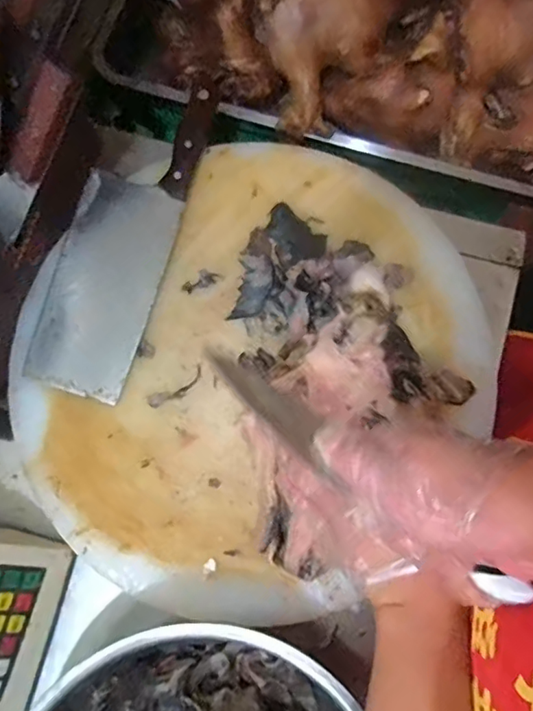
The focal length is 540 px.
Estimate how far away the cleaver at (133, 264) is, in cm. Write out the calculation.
Edges: (201, 85), (96, 401)
Actual span ≈ 32.1 cm
Span in the image = √((201 − 96)² + (401 − 85)²) = 333 px
Depth = focal length × actual span / span in the image = 540 × 32.1 / 333 = 52.1 cm
